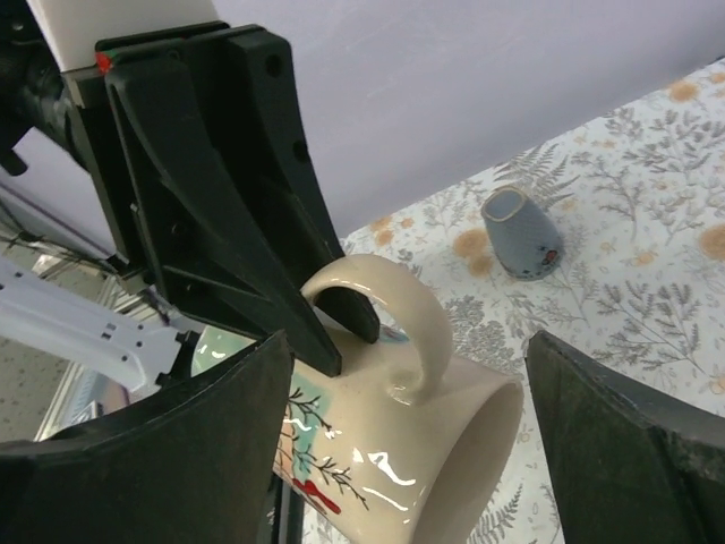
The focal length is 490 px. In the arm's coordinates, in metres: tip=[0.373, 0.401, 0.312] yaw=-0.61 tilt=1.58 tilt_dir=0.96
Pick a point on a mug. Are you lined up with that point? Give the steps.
Mug: pixel (398, 433)
Going straight down, the gripper lands at: (435, 364)
Offset right in the picture ≈ -0.023 m
Offset up in the picture ≈ -0.014 m
Picture right, in the arm's axes = (cos(yaw), sin(yaw)) = (cos(-0.61), sin(-0.61)) = (0.820, -0.573)
Picture up, in the arm's axes = (-sin(yaw), cos(yaw)) = (0.573, 0.820)
Move = offset right × picture right + offset up × picture up = -0.023 × (0.820, -0.573) + (-0.014) × (0.573, 0.820) = (-0.027, 0.002) m
Target = tip + move = (0.373, 0.401) + (-0.027, 0.002) = (0.346, 0.403) m
Length of the move = √((-0.027)² + 0.002²) = 0.027 m
Lined up (within 0.02 m)? 0.027 ≥ 0.02, so no
